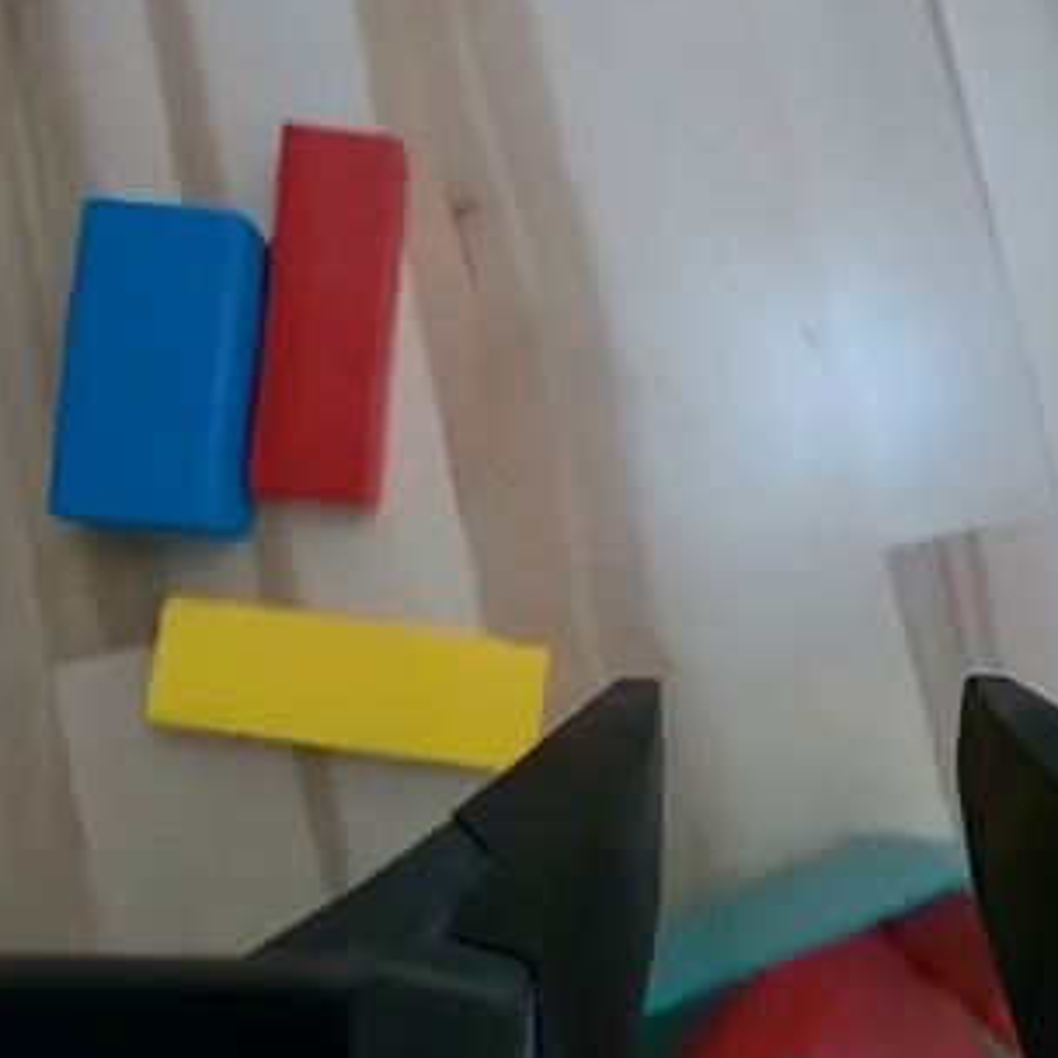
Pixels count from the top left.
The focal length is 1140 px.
1. With the gripper at the image centre, which of its sides is more likely to bump the blue block at column 168, row 290, left or right?
left
2. Sorting the yellow block at column 276, row 673 and the red block at column 339, row 214 by pixel row counted from the top, largest first, which ends up first in the list: the red block at column 339, row 214 or the yellow block at column 276, row 673?
the yellow block
3. To tow the yellow block at column 276, row 673 further from the centre of the photo, which side of it should the rope be tied to, right or left?
left
4. Numbering the items starting from the image's right edge, which gets number 1, the blue block at column 168, row 290 or the red block at column 339, row 214?
the red block
5. If you faced the camera, which of your ears, left or right, would be farther from the red block at column 339, row 214?
left
